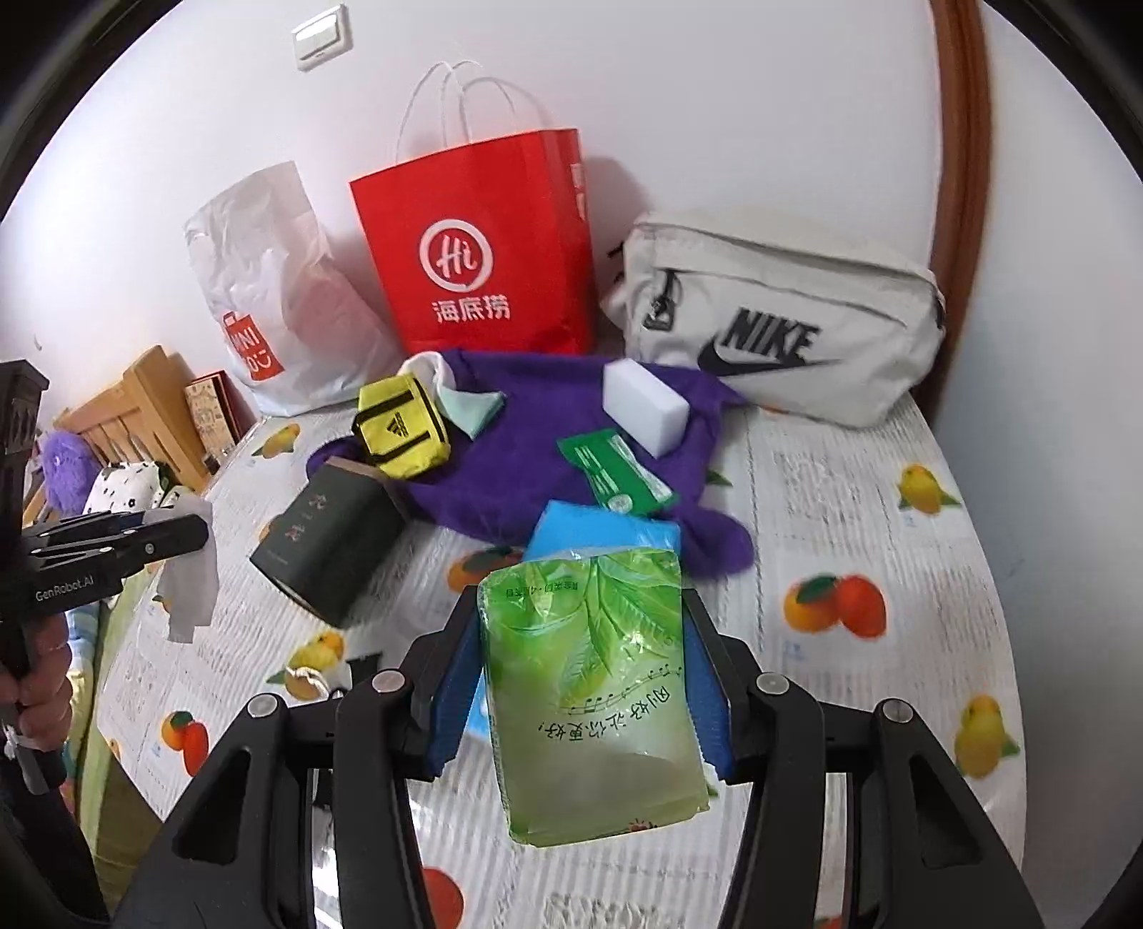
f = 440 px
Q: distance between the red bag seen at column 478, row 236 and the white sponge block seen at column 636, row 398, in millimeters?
Estimated: 230mm.
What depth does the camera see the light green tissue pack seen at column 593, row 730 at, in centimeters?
It's roughly 9.2cm from the lens.
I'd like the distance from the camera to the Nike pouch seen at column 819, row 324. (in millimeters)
It's roughly 344mm from the lens.
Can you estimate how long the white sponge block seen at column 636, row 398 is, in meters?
Around 0.093m, longest side.
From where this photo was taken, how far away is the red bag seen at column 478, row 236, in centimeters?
Estimated at 37.9cm.
